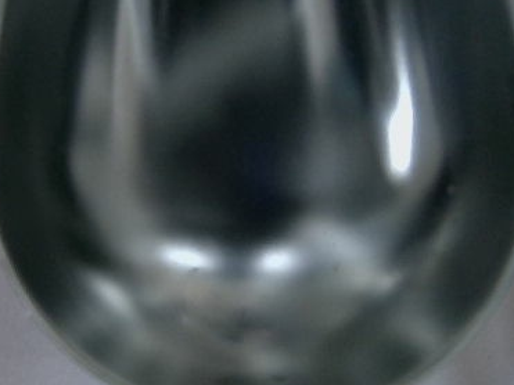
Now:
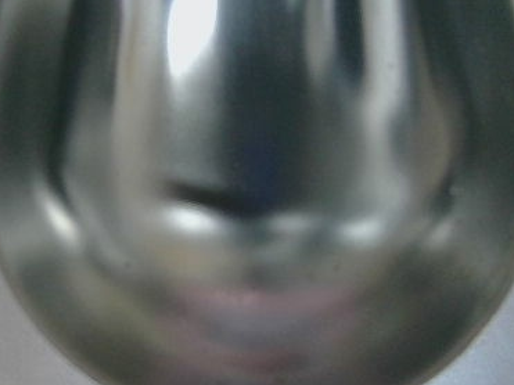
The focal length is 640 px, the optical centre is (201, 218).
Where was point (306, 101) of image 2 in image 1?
moved
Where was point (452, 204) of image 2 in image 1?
on the gripper
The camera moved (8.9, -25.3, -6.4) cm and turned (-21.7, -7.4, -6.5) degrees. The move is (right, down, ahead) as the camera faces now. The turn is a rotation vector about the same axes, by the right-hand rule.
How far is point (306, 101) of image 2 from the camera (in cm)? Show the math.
Same point in image 1: it moved, so can't triangulate
Estimated depth ≈ 10.0 cm
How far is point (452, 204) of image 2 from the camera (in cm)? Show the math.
Same point in image 1: it moves with the camera, so can't triangulate
Estimated depth ≈ 10.6 cm
